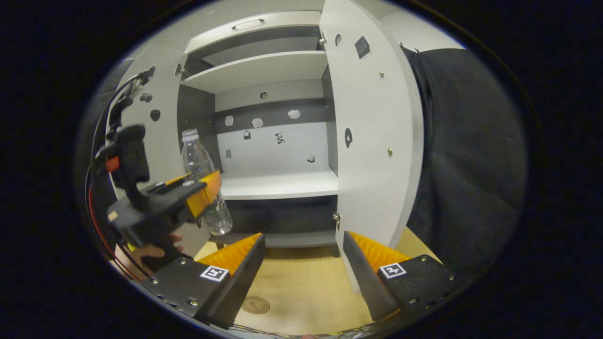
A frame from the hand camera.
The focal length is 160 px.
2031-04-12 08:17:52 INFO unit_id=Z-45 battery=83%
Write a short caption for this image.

Gripper holding a bottle by an open cabinet

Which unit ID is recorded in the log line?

The log line records the unit ID as Z-45.

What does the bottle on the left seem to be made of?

Clear plastic

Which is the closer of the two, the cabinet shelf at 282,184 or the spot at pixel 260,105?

cabinet shelf at 282,184

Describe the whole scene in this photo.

A wide, round fisheye view looks toward an open white cabinet with empty-looking shelves and small stickers on its back panel and door. On the left, another black and orange gripper holds a clear bottle, and the jaws of the camera's own gripper show at the bottom. Dark fabric hangs on the right, and the surface below is light wood in colour.

